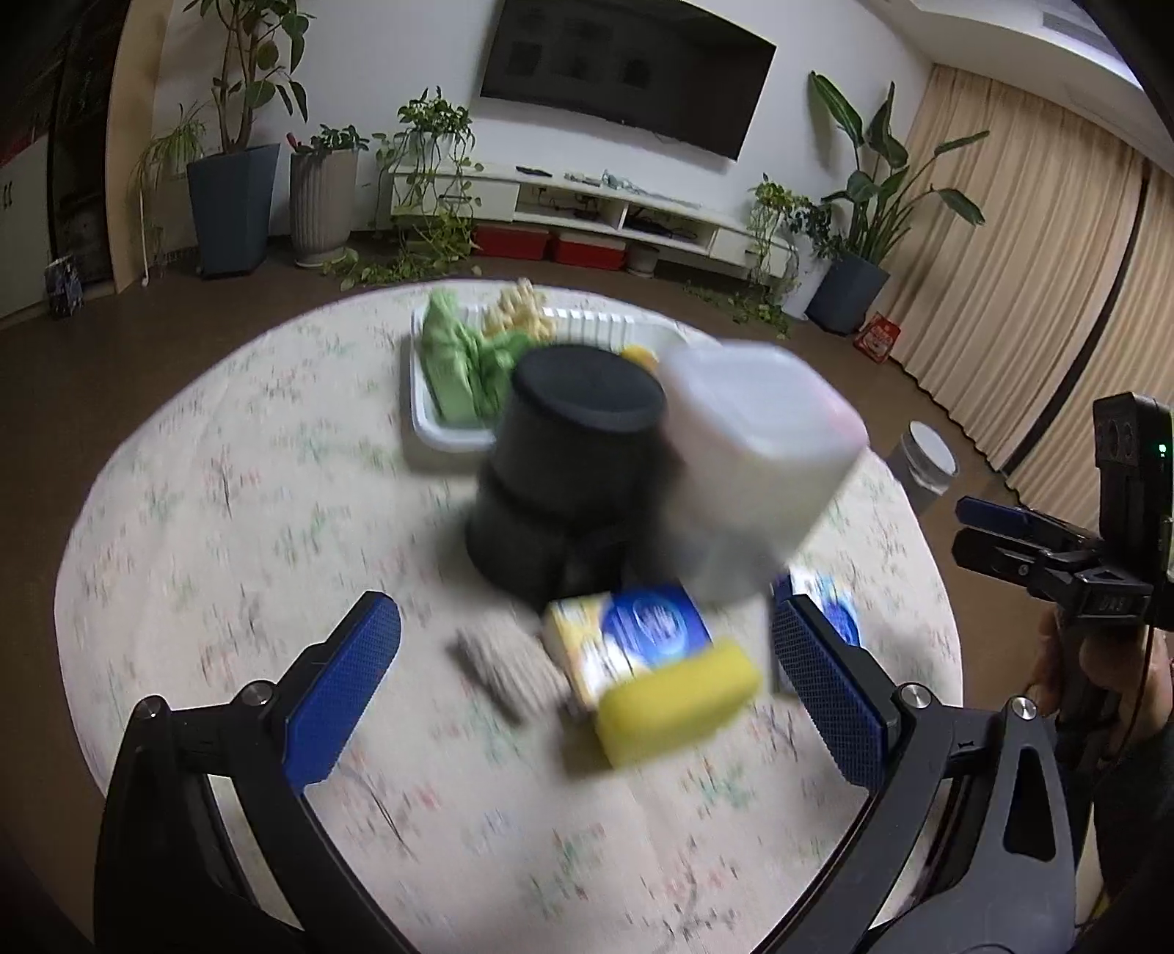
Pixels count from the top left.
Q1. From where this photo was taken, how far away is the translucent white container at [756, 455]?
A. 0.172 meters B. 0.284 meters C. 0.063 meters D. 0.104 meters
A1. A

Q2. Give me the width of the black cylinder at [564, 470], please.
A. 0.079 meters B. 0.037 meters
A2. A

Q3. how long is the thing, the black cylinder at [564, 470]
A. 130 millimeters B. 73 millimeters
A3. A

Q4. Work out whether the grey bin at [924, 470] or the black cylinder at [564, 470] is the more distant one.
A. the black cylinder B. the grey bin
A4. B

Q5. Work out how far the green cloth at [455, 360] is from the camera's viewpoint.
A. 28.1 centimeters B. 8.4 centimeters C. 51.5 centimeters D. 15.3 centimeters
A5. A

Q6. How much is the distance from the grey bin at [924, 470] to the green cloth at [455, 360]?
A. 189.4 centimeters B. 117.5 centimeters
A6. B

